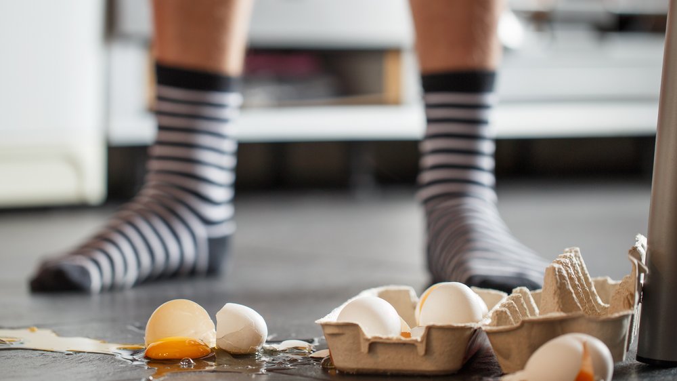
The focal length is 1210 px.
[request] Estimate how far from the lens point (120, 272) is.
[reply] approx. 45.5 in
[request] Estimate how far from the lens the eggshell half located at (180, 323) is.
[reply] approx. 34.3 in
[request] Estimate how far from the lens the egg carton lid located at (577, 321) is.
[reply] approx. 30.7 in
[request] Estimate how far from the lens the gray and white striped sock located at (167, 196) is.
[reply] approx. 48.3 in
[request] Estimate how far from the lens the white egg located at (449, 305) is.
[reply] approx. 32.9 in
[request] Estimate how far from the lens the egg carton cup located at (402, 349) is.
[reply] approx. 31.6 in
